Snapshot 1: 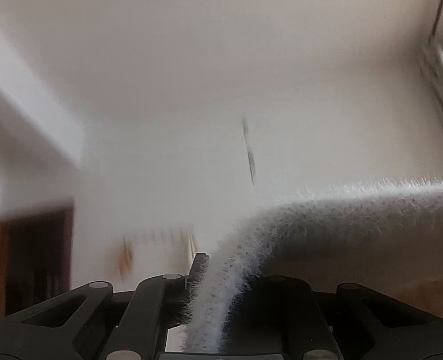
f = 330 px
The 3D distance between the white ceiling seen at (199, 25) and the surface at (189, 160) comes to eighty-one centimetres.
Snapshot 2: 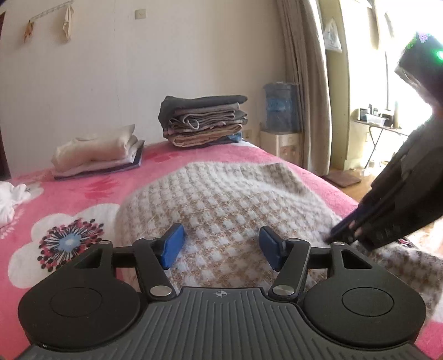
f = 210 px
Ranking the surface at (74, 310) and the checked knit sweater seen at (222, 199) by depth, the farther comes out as the checked knit sweater seen at (222, 199).
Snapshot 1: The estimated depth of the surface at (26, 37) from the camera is one hundred fifty-five centimetres.
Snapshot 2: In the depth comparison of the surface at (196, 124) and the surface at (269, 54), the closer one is the surface at (196, 124).
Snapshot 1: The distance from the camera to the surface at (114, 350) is six centimetres.
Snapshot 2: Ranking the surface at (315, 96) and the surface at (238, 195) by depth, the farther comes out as the surface at (315, 96).
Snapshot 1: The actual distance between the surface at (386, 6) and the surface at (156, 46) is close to one hundred thirty-nine centimetres.
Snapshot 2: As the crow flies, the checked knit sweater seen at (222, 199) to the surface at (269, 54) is one hundred sixty-eight centimetres.
